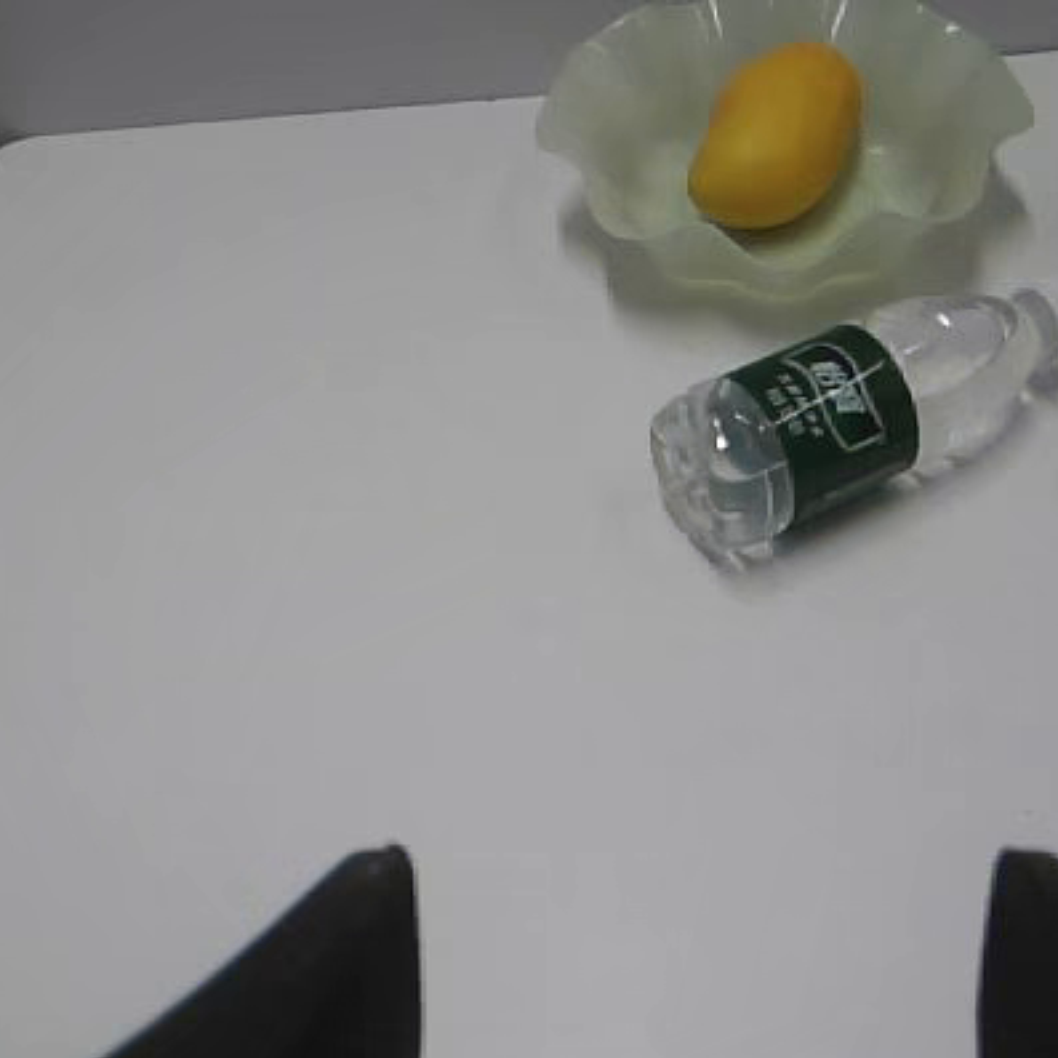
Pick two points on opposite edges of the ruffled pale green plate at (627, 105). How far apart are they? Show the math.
Actual size ≈ 18.9 cm
Edges: (542, 147), (995, 147)
Apparent size = 995 − 542 = 453 px
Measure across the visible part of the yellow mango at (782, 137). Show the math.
Actual size ≈ 6.3 cm
Edges: (712, 111), (844, 161)
Apparent size = √((844 − 712)² + (161 − 111)²) = 141 px
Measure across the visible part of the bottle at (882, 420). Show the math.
Actual size ≈ 5.5 cm
Edges: (843, 326), (904, 471)
Apparent size = √((904 − 843)² + (471 − 326)²) = 157 px
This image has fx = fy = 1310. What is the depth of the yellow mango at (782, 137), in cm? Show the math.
Depth = focal length × actual size ÷ apparent size = 1310 × 6.3 ÷ 141 = 58.5 cm
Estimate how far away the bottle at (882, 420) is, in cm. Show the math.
Depth = focal length × actual size ÷ apparent size = 1310 × 5.5 ÷ 157 = 45.9 cm
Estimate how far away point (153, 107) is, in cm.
67.1
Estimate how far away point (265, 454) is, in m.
0.51
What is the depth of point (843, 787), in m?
0.40
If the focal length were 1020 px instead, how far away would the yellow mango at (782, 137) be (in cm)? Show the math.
Depth = focal length × actual size ÷ apparent size = 1020 × 6.3 ÷ 141 = 45.6 cm
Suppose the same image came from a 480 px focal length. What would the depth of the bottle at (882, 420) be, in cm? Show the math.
Depth = focal length × actual size ÷ apparent size = 480 × 5.5 ÷ 157 = 16.8 cm
